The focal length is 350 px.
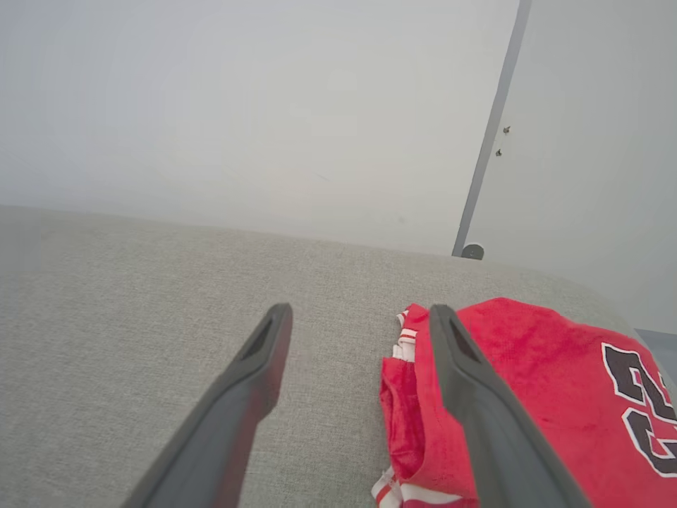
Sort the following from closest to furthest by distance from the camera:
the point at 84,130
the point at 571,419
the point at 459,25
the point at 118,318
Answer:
the point at 571,419
the point at 118,318
the point at 459,25
the point at 84,130

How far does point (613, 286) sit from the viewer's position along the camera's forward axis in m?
0.704

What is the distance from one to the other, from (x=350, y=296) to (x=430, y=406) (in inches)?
6.63

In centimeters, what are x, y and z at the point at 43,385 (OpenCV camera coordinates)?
(-20.5, 9.1, 24.1)

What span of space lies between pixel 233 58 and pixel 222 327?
0.435 metres

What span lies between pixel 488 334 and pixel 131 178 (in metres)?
0.675

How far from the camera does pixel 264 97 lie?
22.28 inches

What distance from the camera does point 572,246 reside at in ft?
2.210

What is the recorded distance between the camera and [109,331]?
0.284 meters

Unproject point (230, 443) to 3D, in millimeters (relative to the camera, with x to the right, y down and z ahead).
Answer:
(-21, 37, 66)

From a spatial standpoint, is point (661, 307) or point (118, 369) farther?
point (661, 307)

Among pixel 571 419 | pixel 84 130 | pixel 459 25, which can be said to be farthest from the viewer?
pixel 84 130

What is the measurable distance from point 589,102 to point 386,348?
56.1 centimetres

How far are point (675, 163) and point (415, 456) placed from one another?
738 millimetres

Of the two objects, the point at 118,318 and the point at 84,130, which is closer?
the point at 118,318

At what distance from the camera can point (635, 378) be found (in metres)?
0.226

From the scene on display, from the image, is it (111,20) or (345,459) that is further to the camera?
(111,20)

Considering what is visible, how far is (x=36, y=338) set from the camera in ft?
0.905

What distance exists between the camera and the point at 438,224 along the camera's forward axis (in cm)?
62.9

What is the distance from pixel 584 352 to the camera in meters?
0.237

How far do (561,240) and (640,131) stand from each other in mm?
219

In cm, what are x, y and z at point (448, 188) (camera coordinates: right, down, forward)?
(18.8, -11.2, 59.3)

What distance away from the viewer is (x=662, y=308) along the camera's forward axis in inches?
28.08
